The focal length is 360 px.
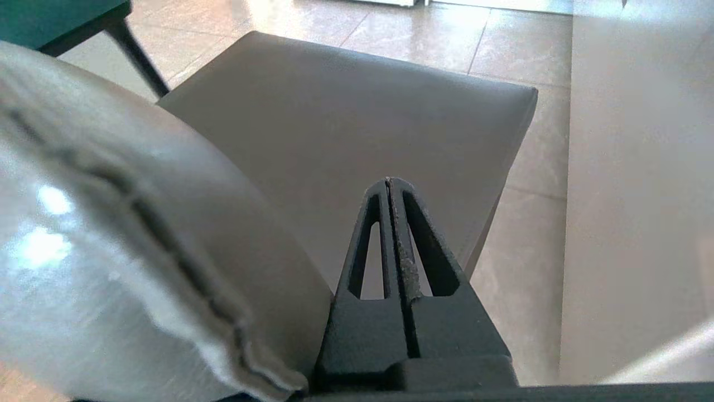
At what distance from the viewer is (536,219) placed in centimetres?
97.2

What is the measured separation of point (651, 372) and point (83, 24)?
100.2 centimetres

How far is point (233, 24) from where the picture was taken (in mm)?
1860

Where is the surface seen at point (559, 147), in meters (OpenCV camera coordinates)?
(0.640, -0.175, 1.144)

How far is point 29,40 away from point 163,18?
1727 mm

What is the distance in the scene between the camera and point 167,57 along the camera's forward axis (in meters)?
1.67

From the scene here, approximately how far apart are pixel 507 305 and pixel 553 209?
0.34 metres

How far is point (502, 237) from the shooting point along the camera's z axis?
0.94m

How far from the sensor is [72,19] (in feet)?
1.91

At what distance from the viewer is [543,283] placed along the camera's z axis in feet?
2.79

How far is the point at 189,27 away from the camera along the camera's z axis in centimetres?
187.2

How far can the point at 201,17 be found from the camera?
194.6 cm

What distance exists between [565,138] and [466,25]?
865mm

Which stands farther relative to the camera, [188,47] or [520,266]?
[188,47]

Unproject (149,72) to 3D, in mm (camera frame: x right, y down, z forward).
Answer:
(-518, -318, 872)

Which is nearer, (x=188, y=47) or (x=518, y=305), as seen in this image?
(x=518, y=305)

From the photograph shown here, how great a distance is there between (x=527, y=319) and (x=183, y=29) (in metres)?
2.06

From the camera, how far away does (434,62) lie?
4.994 ft

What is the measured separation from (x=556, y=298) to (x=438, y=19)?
147.8 centimetres

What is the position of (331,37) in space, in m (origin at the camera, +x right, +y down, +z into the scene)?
(-0.136, -0.784, 1.702)

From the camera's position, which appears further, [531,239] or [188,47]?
[188,47]
